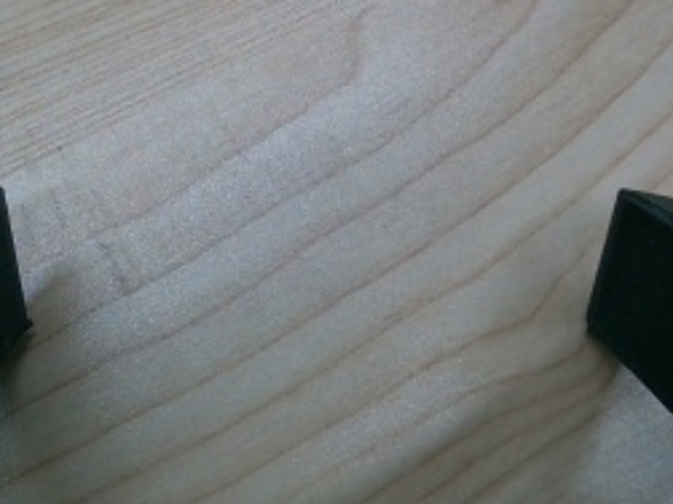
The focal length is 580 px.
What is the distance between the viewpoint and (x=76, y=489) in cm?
8.6

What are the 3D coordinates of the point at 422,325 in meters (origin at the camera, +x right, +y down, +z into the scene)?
(0.014, 0.013, 0.102)

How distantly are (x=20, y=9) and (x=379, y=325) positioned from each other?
0.10 meters

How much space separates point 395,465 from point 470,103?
0.07 meters

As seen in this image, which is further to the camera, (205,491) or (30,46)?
(30,46)

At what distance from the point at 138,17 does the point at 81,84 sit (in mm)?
20

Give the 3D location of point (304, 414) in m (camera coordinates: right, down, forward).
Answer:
(-0.005, 0.026, 0.095)

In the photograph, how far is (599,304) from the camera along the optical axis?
99 mm

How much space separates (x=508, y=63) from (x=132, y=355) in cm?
9.4

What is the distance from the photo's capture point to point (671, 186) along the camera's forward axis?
118 mm

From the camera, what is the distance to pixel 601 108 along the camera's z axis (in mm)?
123

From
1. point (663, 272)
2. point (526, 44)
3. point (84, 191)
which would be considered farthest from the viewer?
point (526, 44)

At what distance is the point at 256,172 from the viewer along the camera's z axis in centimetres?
10.8

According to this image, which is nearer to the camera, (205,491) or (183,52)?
(205,491)

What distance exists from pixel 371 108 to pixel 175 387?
65 mm

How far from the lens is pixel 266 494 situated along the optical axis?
0.09 meters

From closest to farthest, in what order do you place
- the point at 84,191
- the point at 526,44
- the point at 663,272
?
the point at 663,272 → the point at 84,191 → the point at 526,44

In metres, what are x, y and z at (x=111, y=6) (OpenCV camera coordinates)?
(-0.048, -0.052, 0.118)

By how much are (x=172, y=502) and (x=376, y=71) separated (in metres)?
0.09

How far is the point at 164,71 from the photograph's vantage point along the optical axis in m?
0.11

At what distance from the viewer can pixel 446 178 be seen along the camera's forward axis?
0.11m

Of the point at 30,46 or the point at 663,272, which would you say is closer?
the point at 663,272

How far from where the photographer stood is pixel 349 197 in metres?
0.11
